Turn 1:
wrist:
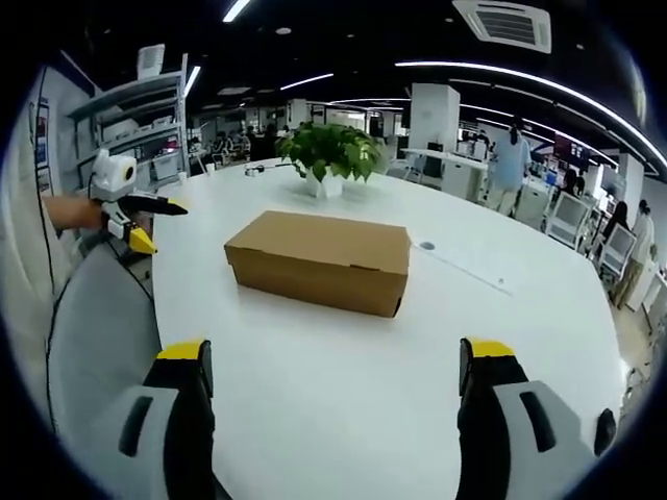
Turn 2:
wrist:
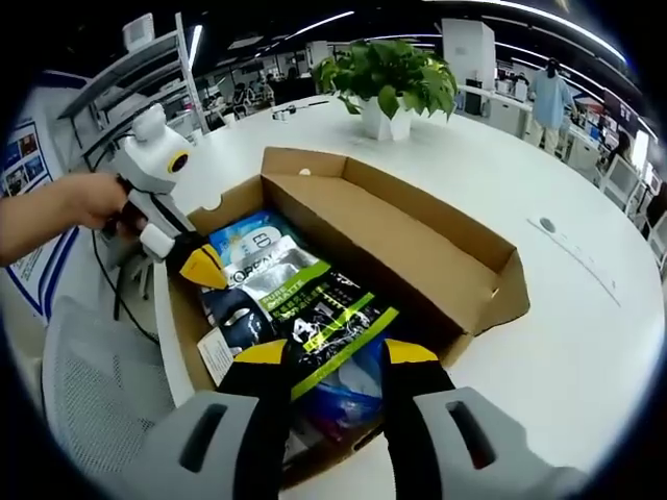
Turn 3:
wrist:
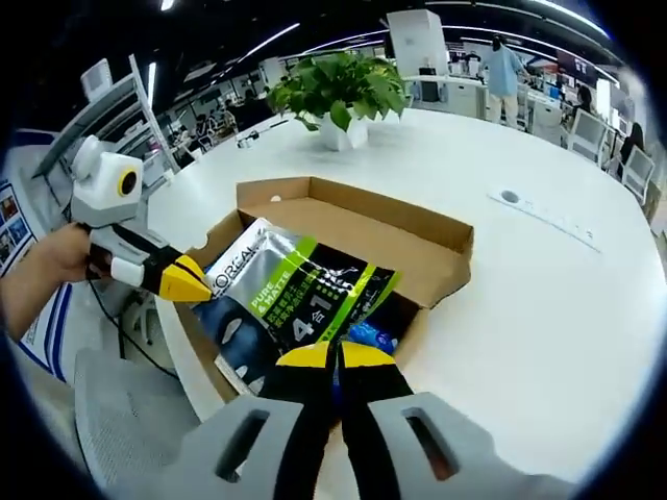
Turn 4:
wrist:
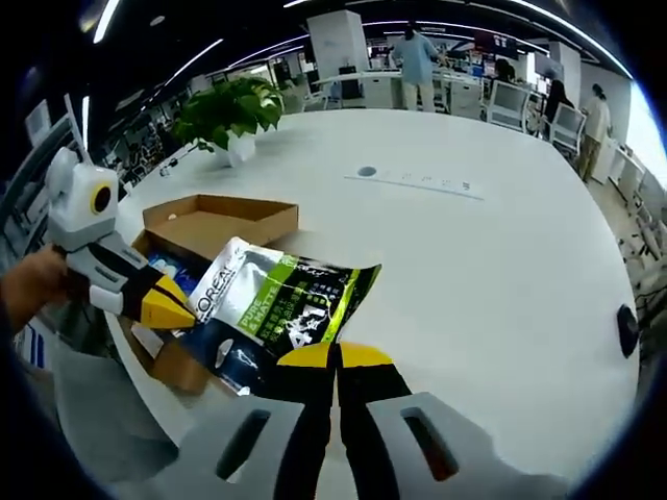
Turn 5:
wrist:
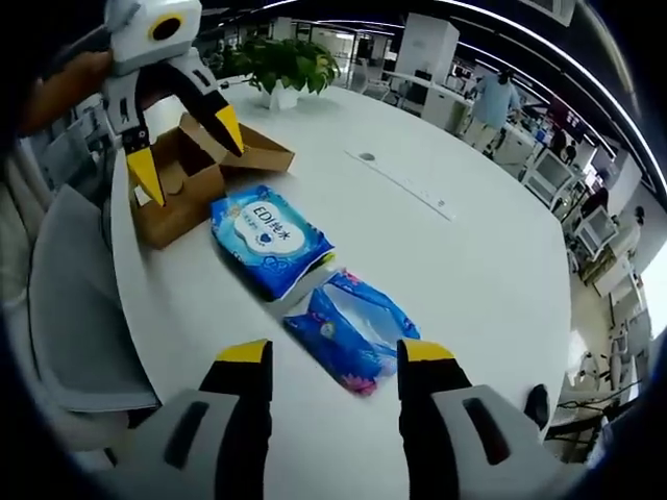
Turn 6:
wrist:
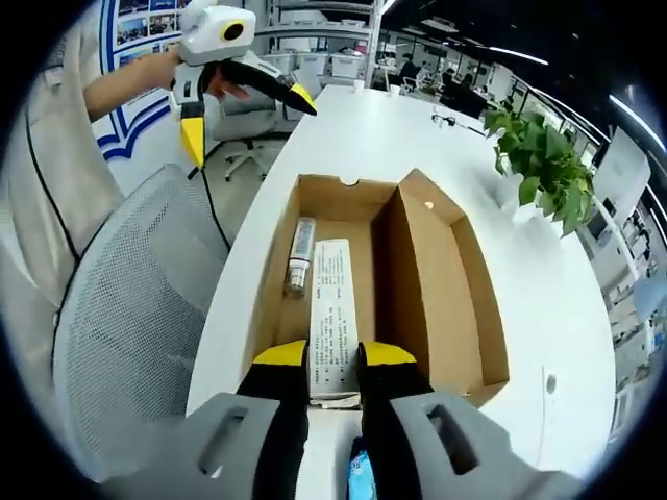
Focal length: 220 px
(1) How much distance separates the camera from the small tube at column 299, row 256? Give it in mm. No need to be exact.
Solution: Roughly 291 millimeters.
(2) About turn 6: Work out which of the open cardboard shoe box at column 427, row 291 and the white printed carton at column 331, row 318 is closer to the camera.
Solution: Looks like the white printed carton.
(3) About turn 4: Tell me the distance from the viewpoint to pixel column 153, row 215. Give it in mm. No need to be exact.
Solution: Maybe 341 millimeters.
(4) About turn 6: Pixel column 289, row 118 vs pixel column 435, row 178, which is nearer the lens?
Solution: Pixel column 435, row 178 is closer.
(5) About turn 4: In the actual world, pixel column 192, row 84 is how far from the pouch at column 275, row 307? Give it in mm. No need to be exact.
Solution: My estimate is 7256 millimeters.
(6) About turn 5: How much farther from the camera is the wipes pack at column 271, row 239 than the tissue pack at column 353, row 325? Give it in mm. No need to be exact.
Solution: The wipes pack at column 271, row 239 is farther by 76 millimeters.
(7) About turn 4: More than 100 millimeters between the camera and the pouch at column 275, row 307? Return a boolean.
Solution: True
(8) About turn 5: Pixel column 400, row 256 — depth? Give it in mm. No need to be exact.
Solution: Looks like 333 millimeters.
